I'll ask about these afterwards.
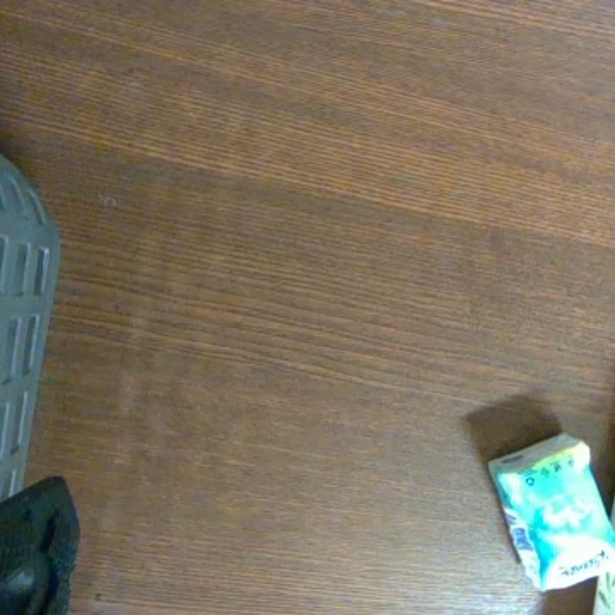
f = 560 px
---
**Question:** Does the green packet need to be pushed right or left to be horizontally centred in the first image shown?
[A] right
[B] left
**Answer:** [B] left

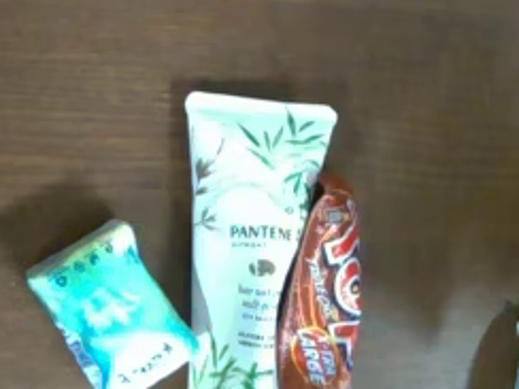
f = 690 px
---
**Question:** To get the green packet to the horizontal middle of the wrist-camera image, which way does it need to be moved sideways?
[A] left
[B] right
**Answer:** [B] right

